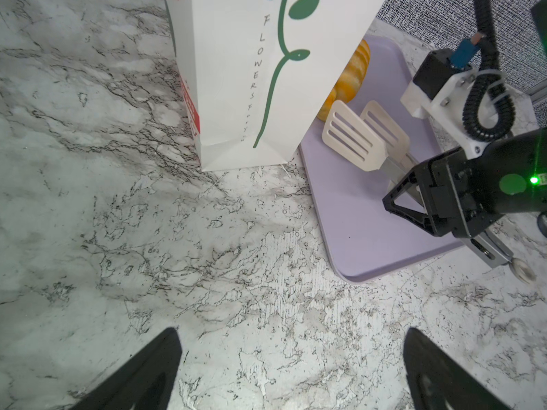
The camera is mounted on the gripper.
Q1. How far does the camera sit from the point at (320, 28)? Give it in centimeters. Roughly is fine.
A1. 14 centimeters.

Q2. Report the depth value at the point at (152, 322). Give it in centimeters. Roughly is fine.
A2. 22 centimeters.

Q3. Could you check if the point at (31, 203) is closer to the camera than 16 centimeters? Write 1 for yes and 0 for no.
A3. 0

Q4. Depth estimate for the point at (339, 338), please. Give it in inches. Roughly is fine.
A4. 10 inches.

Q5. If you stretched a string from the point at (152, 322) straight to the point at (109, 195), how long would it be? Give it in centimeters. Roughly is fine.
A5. 12 centimeters.

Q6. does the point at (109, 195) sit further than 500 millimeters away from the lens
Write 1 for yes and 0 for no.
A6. 0

